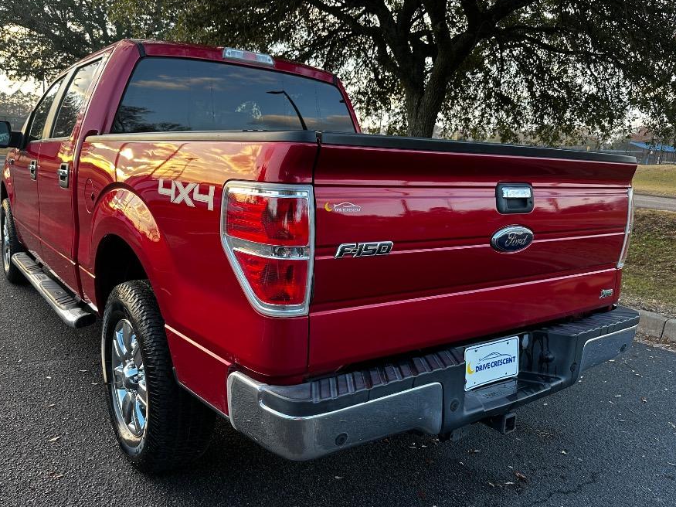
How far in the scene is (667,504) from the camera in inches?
105

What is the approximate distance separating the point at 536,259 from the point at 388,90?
36.5 feet

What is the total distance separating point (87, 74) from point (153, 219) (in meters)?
1.91

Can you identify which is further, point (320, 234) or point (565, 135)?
point (565, 135)

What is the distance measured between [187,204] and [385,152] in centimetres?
75

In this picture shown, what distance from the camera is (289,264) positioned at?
70.3 inches

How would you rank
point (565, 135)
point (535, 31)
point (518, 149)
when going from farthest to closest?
1. point (565, 135)
2. point (535, 31)
3. point (518, 149)

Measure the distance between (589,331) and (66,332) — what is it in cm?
363

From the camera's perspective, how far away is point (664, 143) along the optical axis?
432 inches

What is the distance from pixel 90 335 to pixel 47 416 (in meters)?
1.28

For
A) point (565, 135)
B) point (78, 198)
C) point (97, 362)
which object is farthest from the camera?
point (565, 135)

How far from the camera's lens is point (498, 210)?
230 cm

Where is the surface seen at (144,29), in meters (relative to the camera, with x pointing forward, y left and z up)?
(12.06, 4.09, 4.72)

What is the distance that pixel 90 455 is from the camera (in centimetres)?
274

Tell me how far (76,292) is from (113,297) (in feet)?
3.16

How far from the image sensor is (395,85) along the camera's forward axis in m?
12.8

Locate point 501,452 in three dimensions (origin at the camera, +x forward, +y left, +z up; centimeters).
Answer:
(301, -86, -104)

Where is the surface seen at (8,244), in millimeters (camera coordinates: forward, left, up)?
(5413, 3145, 85)

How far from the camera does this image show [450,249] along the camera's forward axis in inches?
85.5

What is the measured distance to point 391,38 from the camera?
1061 cm

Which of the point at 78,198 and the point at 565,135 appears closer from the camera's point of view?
the point at 78,198

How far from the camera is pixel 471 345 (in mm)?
2317

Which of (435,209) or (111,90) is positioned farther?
(111,90)
